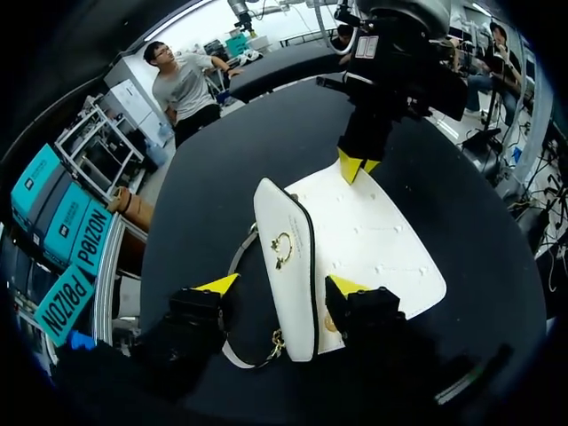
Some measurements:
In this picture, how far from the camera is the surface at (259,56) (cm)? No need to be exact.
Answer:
Around 144 centimetres
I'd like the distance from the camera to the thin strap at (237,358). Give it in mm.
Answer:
Around 179 millimetres
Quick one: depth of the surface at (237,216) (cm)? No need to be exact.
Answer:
Around 31 centimetres
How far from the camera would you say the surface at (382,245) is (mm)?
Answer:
Around 153 millimetres
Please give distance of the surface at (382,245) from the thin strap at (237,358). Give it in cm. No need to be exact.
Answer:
Around 22 centimetres
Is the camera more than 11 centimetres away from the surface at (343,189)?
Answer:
Yes
